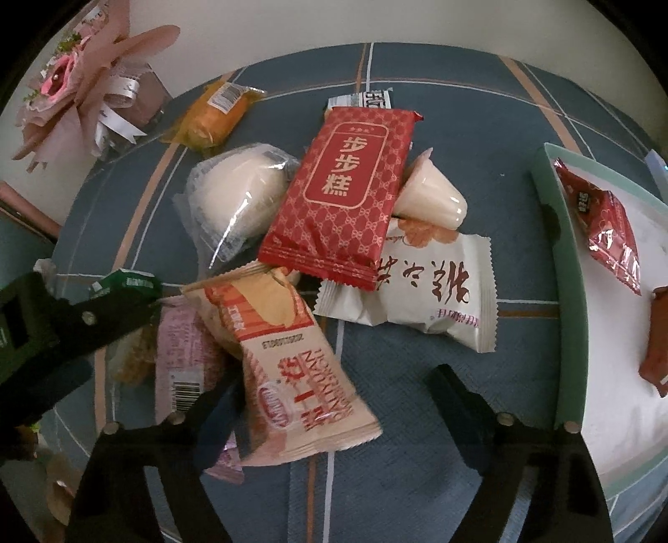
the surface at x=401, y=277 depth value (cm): 11.8
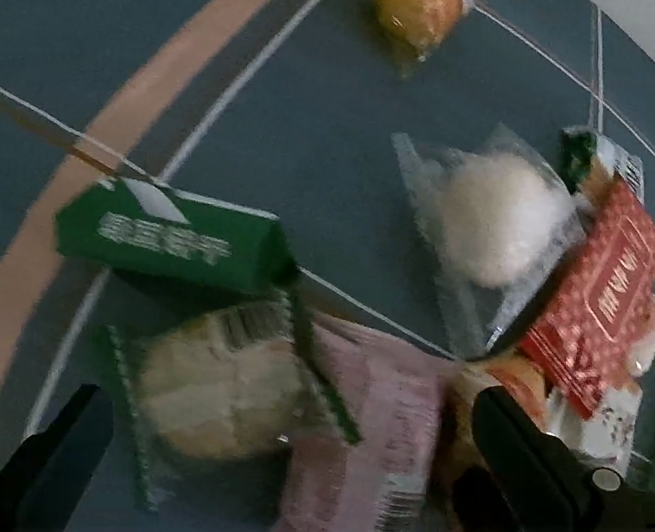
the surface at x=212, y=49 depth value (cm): 18.1
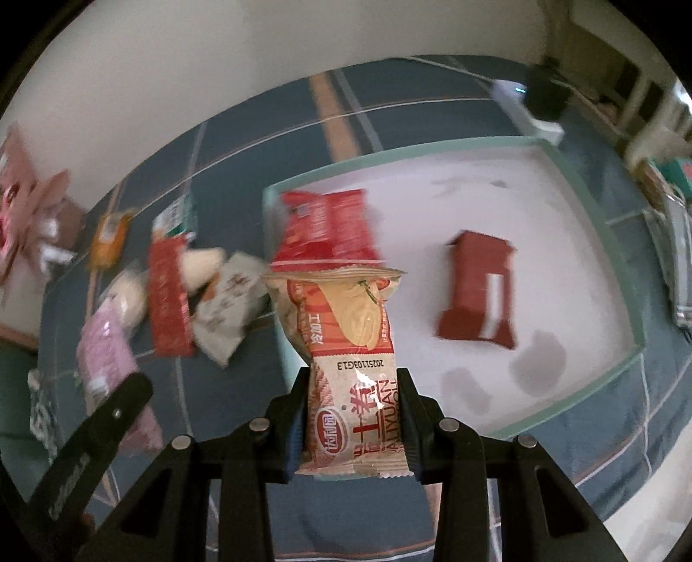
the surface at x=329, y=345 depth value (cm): 9.5
